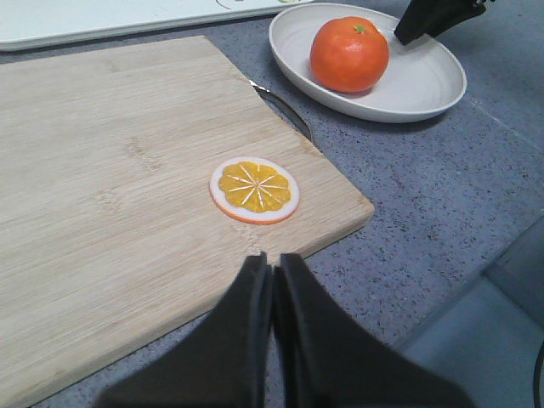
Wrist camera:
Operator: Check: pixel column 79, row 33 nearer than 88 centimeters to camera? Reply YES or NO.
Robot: YES
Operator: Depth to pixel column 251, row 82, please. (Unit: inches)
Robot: The camera is 14.5 inches from pixel column 251, row 82.
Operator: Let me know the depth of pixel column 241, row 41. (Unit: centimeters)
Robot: Maybe 43.8 centimeters.
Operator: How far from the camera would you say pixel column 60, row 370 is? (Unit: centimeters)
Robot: Roughly 18.7 centimeters from the viewpoint.
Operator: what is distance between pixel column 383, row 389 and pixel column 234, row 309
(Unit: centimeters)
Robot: It's about 3.7 centimeters.
